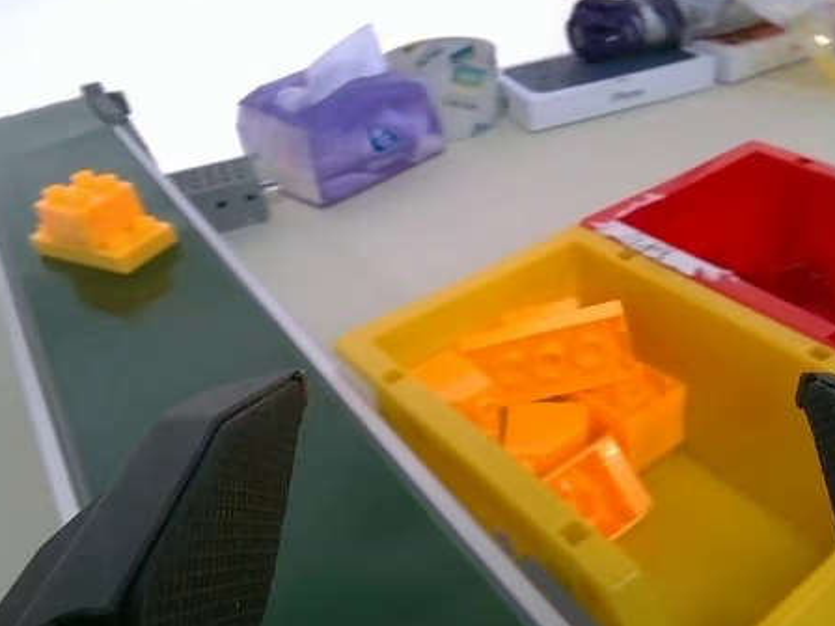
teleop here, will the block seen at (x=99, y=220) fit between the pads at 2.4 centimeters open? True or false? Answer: False.
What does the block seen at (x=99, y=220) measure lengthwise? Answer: 6.2 centimeters.
